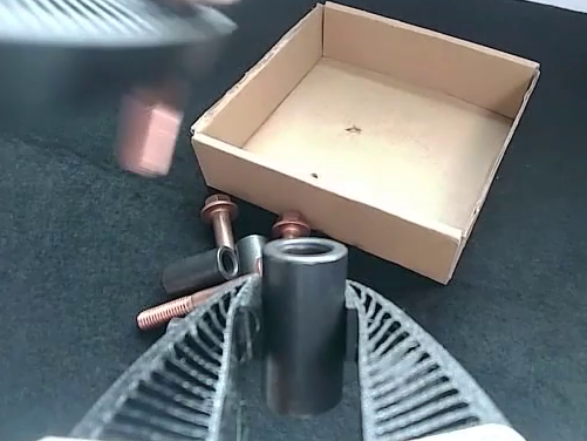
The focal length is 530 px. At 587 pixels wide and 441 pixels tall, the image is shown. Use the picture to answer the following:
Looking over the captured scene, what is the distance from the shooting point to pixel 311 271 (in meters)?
0.112

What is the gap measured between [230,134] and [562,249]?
0.668ft

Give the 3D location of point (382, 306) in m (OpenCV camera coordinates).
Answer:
(0.020, 0.019, 0.118)

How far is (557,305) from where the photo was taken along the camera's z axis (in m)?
0.269

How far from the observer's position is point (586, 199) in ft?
1.022

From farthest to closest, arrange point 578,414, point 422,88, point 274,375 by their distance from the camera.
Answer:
1. point 422,88
2. point 578,414
3. point 274,375

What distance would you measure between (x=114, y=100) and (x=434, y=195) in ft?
0.764

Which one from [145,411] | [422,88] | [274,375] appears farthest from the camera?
[422,88]

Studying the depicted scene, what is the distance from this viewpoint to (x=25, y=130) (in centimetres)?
36.7

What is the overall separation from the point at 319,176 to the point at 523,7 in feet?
0.865

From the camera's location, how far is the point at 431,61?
0.351 metres

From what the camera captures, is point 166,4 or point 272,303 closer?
point 272,303

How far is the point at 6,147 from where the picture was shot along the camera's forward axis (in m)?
0.358

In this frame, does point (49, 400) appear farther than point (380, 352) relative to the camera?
Yes

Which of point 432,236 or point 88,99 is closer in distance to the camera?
point 432,236

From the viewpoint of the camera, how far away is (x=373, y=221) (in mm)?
266

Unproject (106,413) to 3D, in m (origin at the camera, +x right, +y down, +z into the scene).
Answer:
(-0.030, 0.031, 0.089)

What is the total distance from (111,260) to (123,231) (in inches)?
0.80

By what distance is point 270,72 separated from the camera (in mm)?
341

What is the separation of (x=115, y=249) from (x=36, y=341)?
2.38 inches

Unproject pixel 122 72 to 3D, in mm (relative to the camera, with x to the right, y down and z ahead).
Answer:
(-128, -111, 403)

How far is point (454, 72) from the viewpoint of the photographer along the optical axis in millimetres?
346

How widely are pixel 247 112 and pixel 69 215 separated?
12.2cm
